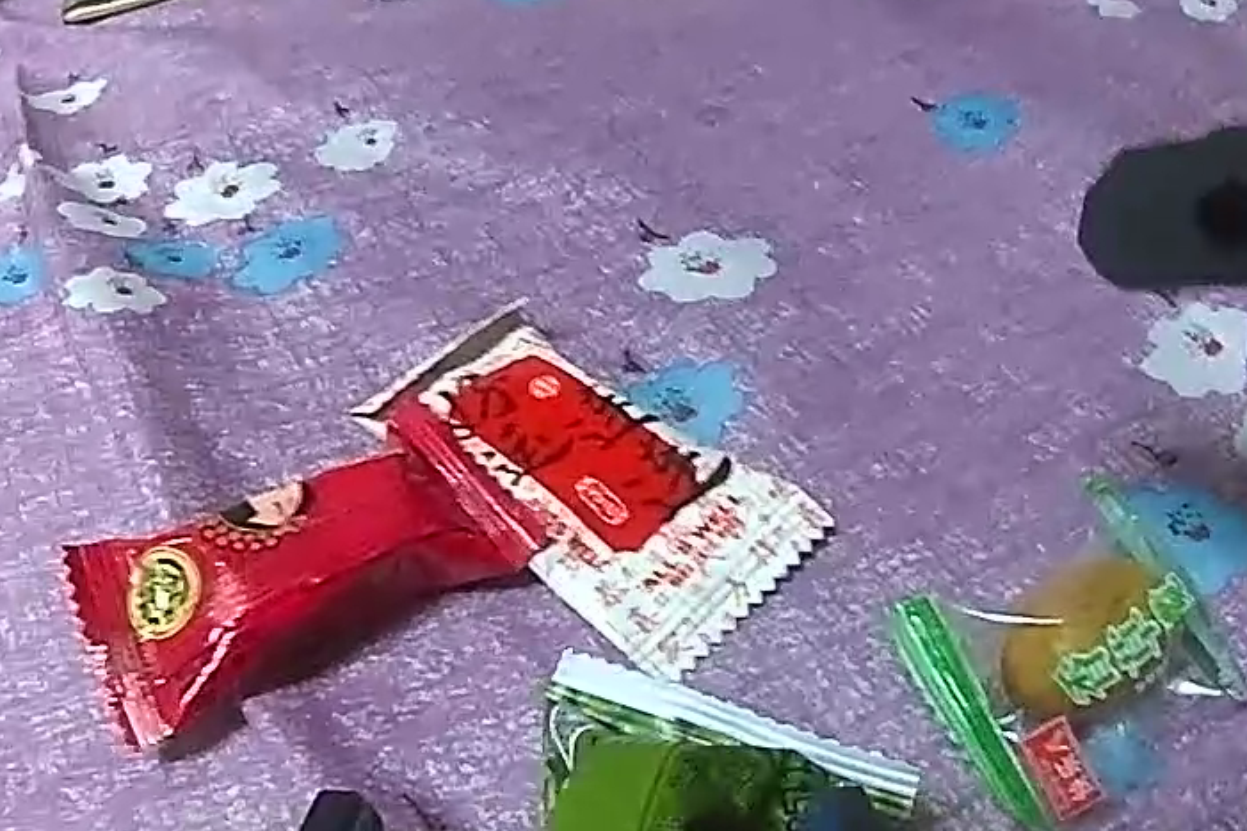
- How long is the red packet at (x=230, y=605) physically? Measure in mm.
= 68
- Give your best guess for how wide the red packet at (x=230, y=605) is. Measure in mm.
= 26
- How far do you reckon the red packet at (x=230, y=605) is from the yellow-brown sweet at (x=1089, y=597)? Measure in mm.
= 119
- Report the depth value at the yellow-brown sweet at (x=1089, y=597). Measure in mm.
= 138
